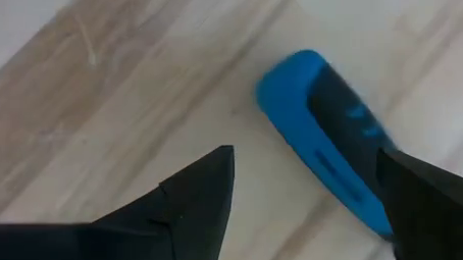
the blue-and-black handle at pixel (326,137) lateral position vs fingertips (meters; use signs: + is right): 0.01
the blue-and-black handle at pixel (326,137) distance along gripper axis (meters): 0.01
